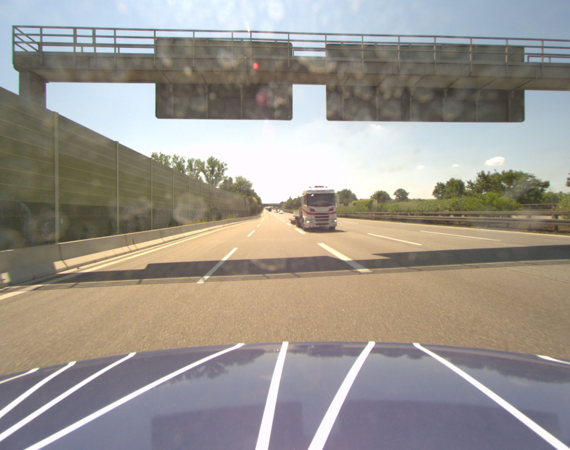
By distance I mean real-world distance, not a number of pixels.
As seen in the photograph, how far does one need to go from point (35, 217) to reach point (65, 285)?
441cm

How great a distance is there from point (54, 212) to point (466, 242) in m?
17.3

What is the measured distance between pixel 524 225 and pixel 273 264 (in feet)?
49.3

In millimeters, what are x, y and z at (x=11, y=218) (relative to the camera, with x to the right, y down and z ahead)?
(-8843, -239, 8288)

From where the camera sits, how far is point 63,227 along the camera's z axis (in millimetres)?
10374

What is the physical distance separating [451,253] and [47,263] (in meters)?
12.9

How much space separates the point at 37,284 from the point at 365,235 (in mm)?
14725

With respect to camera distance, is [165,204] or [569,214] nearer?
[569,214]

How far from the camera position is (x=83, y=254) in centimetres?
889

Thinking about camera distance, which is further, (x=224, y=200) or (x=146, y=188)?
(x=224, y=200)

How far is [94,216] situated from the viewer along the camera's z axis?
12.1 metres

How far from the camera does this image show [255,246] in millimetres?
12926

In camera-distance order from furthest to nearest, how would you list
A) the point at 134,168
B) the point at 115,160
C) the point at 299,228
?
the point at 299,228 → the point at 134,168 → the point at 115,160

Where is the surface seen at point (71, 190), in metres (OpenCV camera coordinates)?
(-8.95, -1.48, 10.67)

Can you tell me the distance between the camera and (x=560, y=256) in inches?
314

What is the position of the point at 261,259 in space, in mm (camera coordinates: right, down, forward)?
(-864, 1227, 9283)

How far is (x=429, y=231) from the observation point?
17532 millimetres

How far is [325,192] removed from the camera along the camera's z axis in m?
22.1

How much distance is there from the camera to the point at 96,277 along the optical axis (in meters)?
7.44

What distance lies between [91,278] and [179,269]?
2317 mm

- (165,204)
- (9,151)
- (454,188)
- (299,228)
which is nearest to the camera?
(9,151)

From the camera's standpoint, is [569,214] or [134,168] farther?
[134,168]

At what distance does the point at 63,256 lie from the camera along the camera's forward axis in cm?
806
